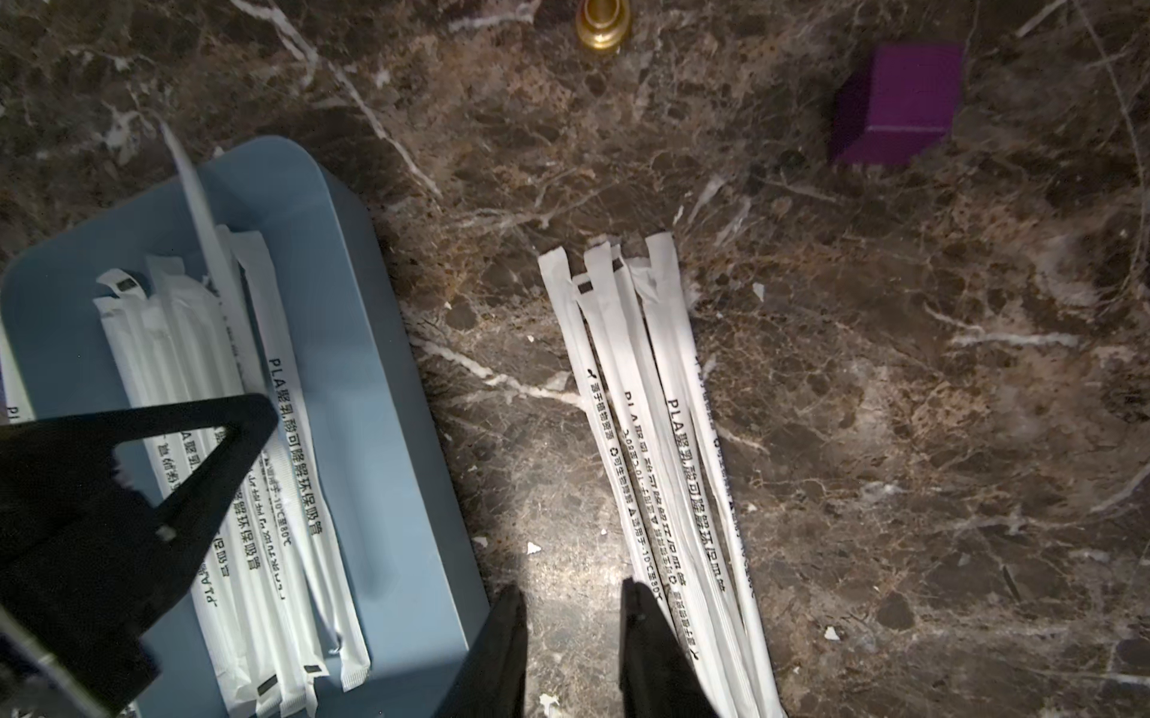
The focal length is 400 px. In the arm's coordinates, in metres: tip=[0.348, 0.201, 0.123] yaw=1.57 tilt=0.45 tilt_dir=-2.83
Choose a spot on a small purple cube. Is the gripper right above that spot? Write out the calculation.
Small purple cube: pixel (896, 106)
Where the gripper would land: (603, 468)
Offset right in the picture ≈ 0.109 m
Offset up in the picture ≈ 0.140 m
Picture right, in the arm's axes = (cos(yaw), sin(yaw)) = (cos(1.57), sin(1.57)) = (0.001, 1.000)
Picture up, in the arm's axes = (-sin(yaw), cos(yaw)) = (-1.000, 0.001)
Move = offset right × picture right + offset up × picture up = 0.109 × (0.001, 1.000) + 0.140 × (-1.000, 0.001) = (-0.140, 0.109) m
Target = tip + move = (0.348, 0.201) + (-0.140, 0.109) = (0.208, 0.310) m
Length of the move = √((-0.140)² + 0.109²) = 0.177 m
Lined up (within 0.02 m)? 0.177 ≥ 0.02, so no
